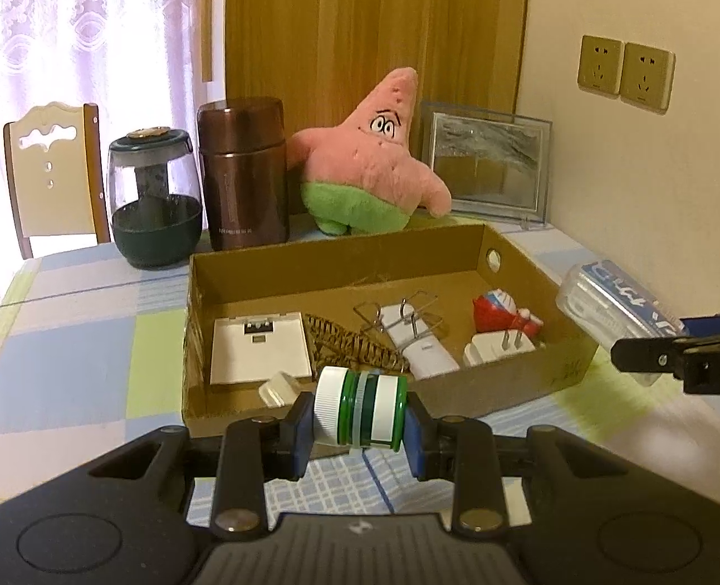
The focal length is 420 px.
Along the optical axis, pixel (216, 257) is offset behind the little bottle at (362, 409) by 27 centimeters.
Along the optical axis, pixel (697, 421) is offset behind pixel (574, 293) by 7 centimeters.
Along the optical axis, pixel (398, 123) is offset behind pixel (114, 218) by 10 centimeters.
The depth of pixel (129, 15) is 95 centimeters.
